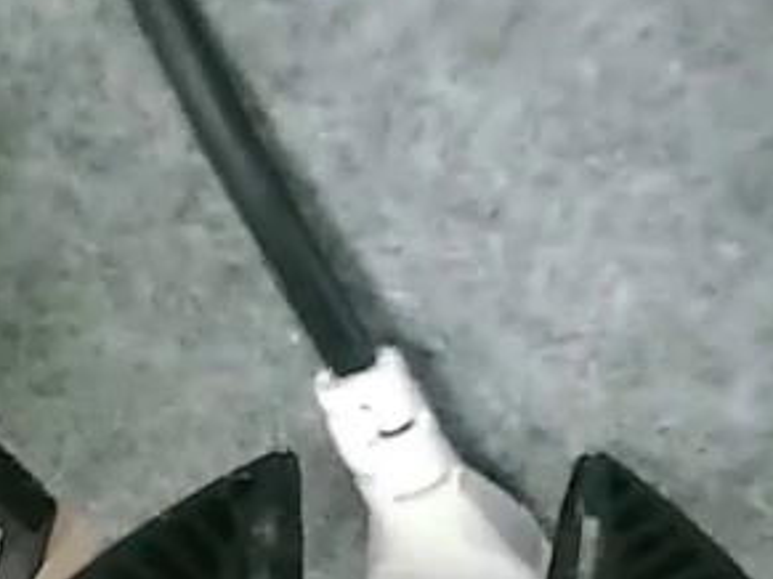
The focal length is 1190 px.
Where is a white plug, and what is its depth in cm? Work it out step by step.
Pixel: (458, 556)
Edge pixels: (371, 561), (537, 523)
Apparent size = sqrt((537 - 371)^2 + (561 - 523)^2) = 170 px
True size: about 1.9 cm
Distance from the camera = focal length * true size / apparent size = 1190 * 1.9 / 170 = 13.3 cm
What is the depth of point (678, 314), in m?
0.115
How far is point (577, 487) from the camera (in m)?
0.122
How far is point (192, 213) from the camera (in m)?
0.120
